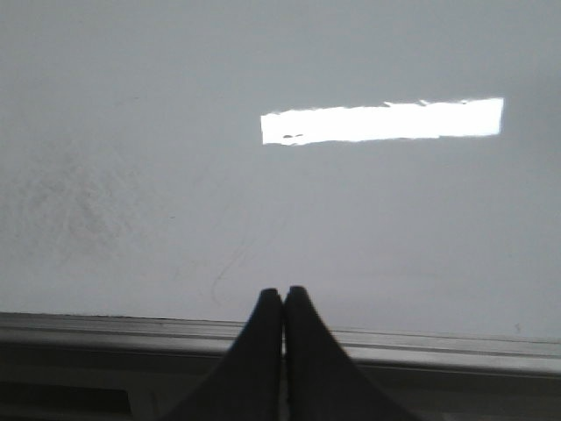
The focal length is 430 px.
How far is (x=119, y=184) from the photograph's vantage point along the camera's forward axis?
311 mm

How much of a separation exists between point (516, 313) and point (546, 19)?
195 mm

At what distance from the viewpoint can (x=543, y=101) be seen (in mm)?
274

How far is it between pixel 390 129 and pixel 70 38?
0.268 meters

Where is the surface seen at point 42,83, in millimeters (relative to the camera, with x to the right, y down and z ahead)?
(-194, -94, 347)

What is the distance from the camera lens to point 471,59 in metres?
0.290

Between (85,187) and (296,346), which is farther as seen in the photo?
(85,187)

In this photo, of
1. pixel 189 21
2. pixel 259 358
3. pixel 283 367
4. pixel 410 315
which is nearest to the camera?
pixel 259 358

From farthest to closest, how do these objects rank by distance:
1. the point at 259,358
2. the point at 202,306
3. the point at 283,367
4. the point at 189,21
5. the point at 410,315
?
the point at 189,21
the point at 202,306
the point at 410,315
the point at 283,367
the point at 259,358

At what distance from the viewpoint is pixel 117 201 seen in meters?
0.307

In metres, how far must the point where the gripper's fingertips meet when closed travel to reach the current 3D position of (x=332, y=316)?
0.148

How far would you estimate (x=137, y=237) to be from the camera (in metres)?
0.296

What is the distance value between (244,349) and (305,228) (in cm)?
19.4

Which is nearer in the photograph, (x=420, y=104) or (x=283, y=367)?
(x=283, y=367)

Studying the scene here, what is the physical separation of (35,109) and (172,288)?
0.620 feet

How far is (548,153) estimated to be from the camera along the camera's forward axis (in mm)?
265

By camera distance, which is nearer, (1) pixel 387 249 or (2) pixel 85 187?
(1) pixel 387 249

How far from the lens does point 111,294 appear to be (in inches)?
11.31

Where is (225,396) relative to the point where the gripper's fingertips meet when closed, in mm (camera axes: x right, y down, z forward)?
(-10, -1, -49)

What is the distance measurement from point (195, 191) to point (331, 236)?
99mm

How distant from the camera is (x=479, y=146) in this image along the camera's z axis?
27.3 cm

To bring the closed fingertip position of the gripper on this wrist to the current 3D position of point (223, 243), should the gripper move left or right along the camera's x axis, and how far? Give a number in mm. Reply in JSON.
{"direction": "left", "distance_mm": 41}

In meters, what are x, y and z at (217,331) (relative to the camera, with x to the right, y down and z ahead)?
(-0.041, 0.080, 0.266)

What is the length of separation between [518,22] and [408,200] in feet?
0.477

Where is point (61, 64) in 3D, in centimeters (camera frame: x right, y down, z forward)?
(-17.9, -11.0, 34.9)

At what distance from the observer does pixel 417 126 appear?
0.284 meters

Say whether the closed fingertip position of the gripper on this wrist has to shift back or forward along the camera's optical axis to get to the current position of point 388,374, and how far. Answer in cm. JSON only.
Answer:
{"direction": "forward", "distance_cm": 12.2}
